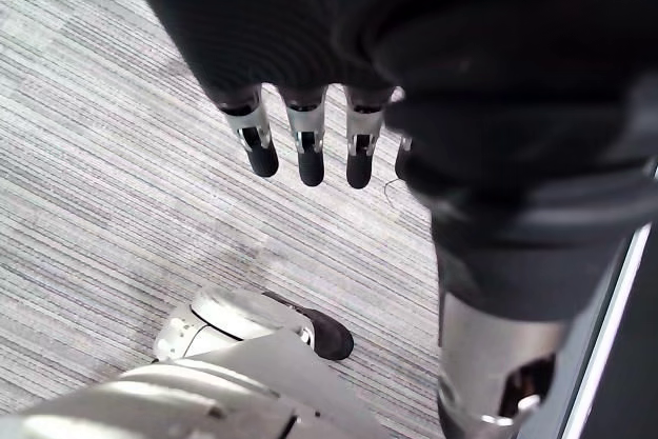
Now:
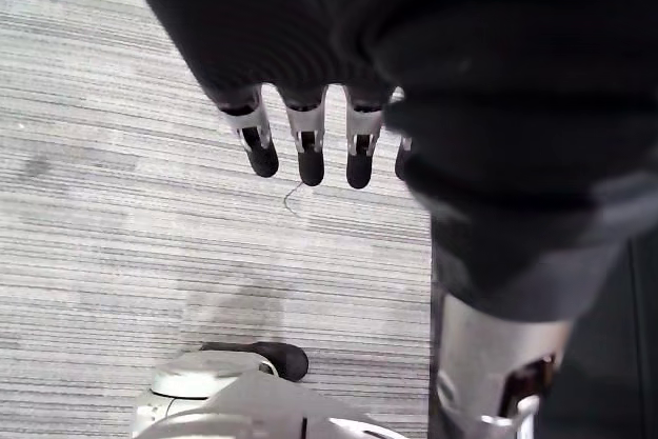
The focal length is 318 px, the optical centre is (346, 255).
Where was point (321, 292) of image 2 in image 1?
[387, 287]
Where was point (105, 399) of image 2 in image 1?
[164, 305]
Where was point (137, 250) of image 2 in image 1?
[239, 181]
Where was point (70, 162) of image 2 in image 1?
hidden
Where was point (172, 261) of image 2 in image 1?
[265, 204]
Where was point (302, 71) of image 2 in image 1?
on the gripper
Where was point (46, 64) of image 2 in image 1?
out of view
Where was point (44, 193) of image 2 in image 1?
[178, 96]
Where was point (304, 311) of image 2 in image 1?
[365, 298]
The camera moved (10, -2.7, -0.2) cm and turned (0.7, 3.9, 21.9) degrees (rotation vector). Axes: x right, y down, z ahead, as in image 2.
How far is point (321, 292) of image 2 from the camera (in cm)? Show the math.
Match in image 1: (387, 287)
Lens distortion: small
Without the rotation = (387, 287) rotated by (-0.7, -3.9, -21.9) degrees = (375, 277)
Parallax in x = 375 − 321 = 54 px
Pixels from centre = 375 − 346 = 29 px
Depth = (focal length × move right − pixels from centre × move ahead) ÷ parallax = (318 × 10 − 29 × (-0.2)) ÷ 54 = (3180 − (-5.8)) ÷ 54 = 3185.8 ÷ 54 = 59.0 cm
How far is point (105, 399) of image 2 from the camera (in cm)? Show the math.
Match in image 1: (164, 305)
Lens distortion: small
Without the rotation = (164, 305) rotated by (-0.7, -3.9, -21.9) degrees = (168, 382)
Parallax in x = 168 − 105 = 63 px
Pixels from centre = 168 − 346 = -178 px
Depth = (focal length × move right − pixels from centre × move ahead) ÷ parallax = (318 × 10 − (-178) × (-0.2)) ÷ 63 = (3180 − 35.6) ÷ 63 = 3144.4 ÷ 63 = 49.9 cm
